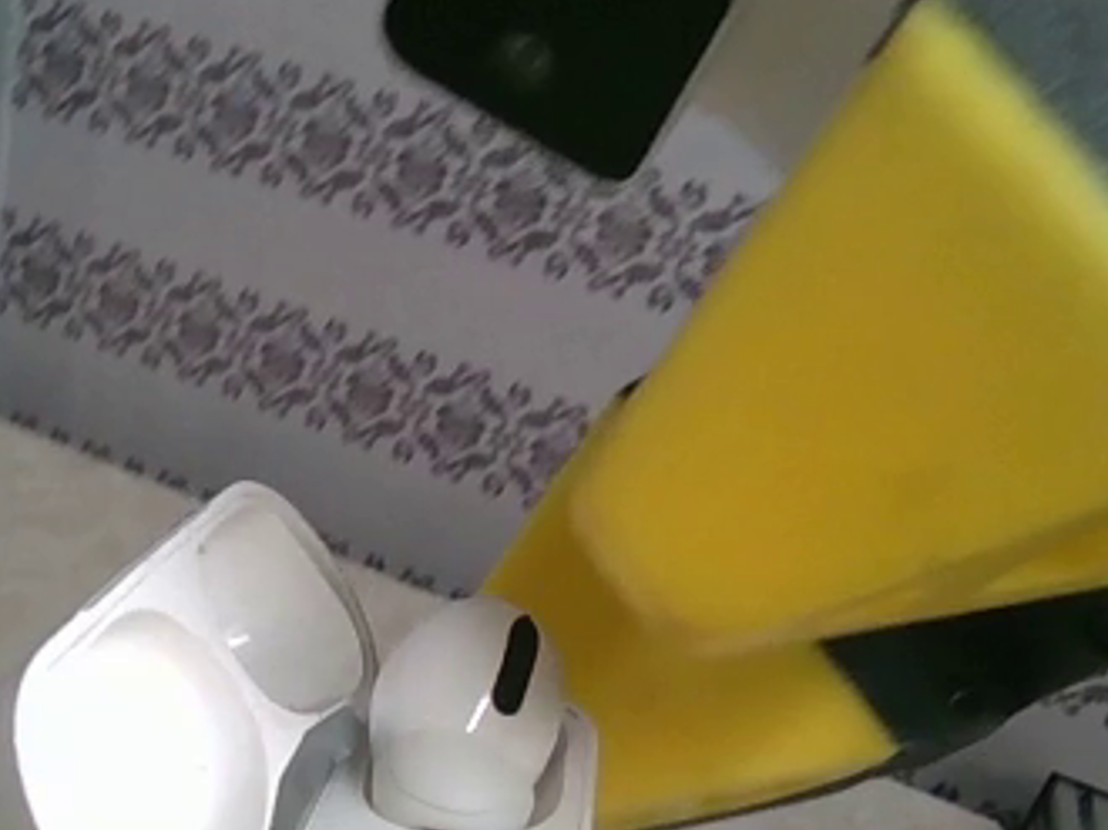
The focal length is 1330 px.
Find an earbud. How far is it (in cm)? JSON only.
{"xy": [468, 703], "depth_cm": 9.8}
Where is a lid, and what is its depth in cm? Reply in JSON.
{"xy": [109, 787], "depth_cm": 7.4}
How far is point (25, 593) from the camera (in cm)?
64.2
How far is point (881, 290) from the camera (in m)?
0.08
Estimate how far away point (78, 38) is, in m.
0.79
